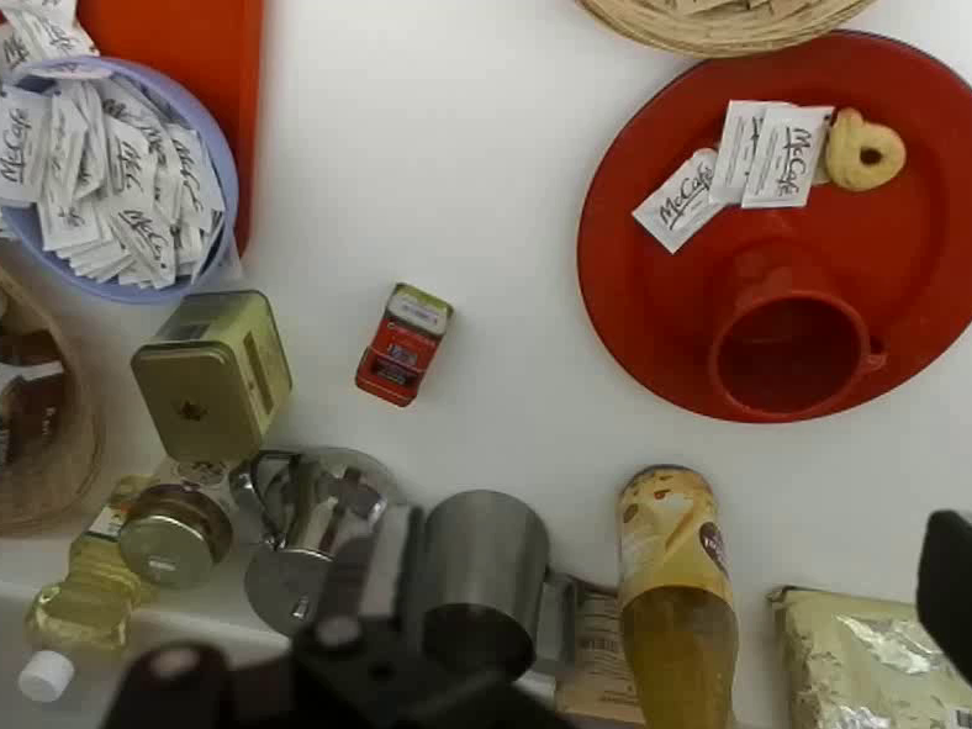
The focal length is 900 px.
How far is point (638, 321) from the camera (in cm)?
60.6
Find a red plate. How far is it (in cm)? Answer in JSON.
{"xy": [952, 248], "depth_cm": 55.3}
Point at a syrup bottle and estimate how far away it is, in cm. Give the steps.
Position in the image: (675, 605)
Opposite edges: (616, 607), (733, 598)
Size in pixels = √((733 - 616)² + (607 - 598)²) = 117 px
Real size ≈ 7.5 cm
Depth = focal length · real size / size in pixels = 900 · 7.5 / 117 = 57.7 cm
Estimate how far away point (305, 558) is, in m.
0.640
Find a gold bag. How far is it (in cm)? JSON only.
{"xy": [878, 671], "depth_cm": 70.4}
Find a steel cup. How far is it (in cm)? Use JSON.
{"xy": [484, 569], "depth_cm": 66.5}
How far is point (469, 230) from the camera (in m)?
0.598
